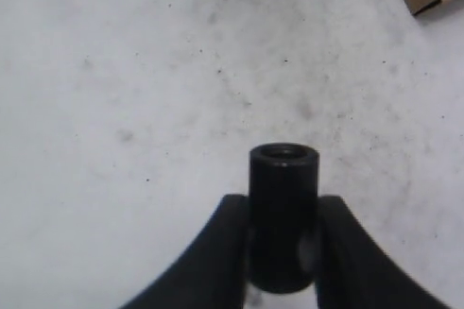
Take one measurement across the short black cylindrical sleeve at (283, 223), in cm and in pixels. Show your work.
True size ≈ 3.6 cm
Edge pixels: (283, 143), (283, 293)
Size in the image = 293 - 143 = 150 px
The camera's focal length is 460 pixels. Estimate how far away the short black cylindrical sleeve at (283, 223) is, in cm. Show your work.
Depth = focal length · true size / size in the image = 460 · 3.6 / 150 = 11.0 cm
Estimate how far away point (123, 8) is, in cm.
34.5
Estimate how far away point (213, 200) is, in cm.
33.5
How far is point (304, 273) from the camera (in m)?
0.111
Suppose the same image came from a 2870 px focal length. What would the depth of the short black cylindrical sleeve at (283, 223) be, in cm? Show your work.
Depth = focal length · true size / size in the image = 2870 · 3.6 / 150 = 68.9 cm
